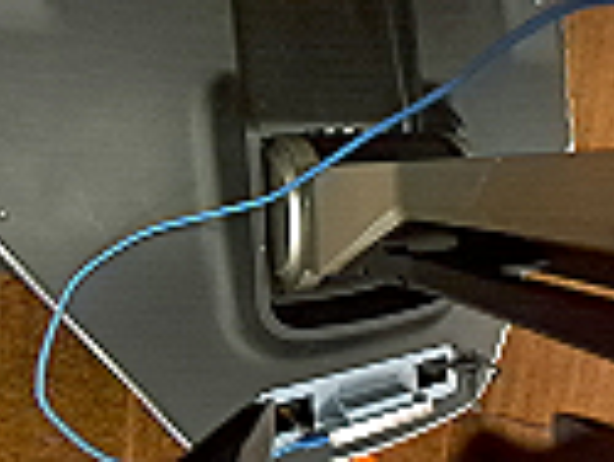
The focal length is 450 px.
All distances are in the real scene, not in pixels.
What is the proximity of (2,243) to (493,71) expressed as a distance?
0.49 metres

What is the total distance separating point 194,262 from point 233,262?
30 millimetres

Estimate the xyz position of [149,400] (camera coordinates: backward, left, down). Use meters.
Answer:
(-0.357, 0.122, 0.132)

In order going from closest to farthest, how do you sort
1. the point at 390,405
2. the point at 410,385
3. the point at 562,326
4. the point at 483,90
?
the point at 562,326, the point at 390,405, the point at 410,385, the point at 483,90

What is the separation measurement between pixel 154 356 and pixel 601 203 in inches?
12.68

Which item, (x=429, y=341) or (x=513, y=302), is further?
(x=429, y=341)

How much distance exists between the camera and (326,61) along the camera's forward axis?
440 millimetres

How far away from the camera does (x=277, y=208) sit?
0.33 m

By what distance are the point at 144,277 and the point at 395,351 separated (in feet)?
0.79

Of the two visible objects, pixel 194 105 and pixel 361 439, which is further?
pixel 361 439

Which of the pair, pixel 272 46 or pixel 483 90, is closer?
pixel 272 46

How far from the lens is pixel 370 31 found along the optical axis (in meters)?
0.46

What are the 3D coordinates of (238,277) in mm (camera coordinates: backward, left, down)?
(-364, 55, 38)

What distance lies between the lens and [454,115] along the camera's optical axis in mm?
417

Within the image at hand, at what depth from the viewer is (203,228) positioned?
1.180ft

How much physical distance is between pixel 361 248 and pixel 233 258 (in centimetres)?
12.7

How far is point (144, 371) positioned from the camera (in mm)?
354

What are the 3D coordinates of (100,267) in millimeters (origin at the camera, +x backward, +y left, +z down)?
(-341, 152, 27)

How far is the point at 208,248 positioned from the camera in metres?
0.36

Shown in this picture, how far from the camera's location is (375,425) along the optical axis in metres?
0.39

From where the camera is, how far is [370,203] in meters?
0.25

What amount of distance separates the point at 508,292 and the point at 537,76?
0.43 meters

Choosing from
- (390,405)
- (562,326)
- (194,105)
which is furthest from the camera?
(390,405)
